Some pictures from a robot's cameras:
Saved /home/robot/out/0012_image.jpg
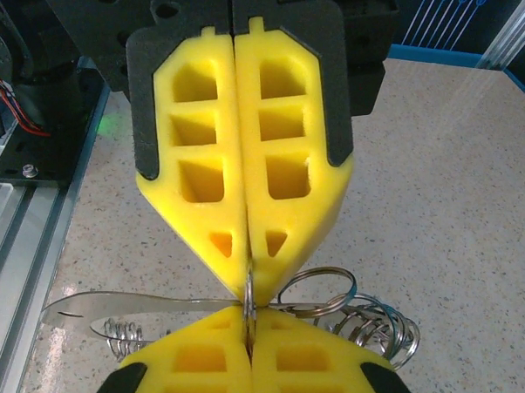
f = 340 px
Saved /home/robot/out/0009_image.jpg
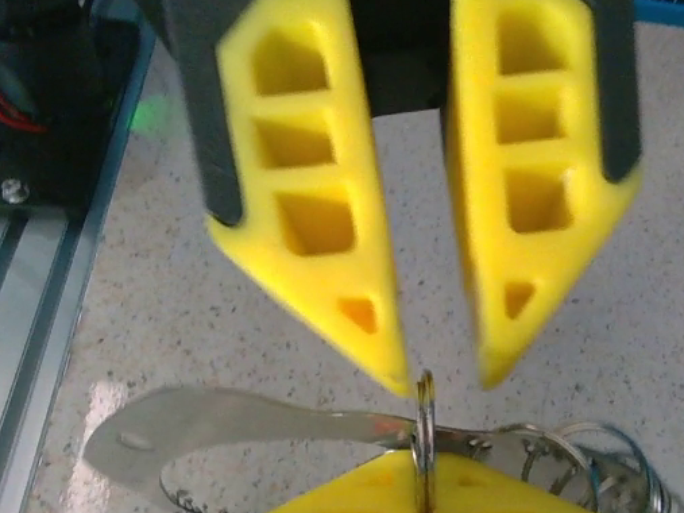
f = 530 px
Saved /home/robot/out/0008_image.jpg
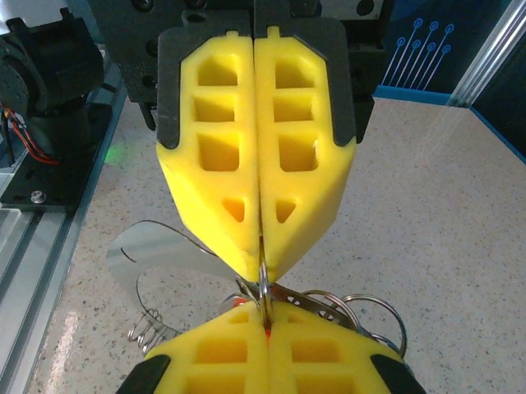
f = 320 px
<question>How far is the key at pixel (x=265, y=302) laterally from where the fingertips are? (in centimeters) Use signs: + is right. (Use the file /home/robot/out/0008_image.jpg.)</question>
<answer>-0.1</answer>
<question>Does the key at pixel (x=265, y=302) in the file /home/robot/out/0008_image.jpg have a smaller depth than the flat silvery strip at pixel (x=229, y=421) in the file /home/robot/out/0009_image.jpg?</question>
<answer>Yes</answer>
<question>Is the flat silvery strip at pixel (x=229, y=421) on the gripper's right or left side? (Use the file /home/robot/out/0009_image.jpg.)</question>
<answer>left</answer>
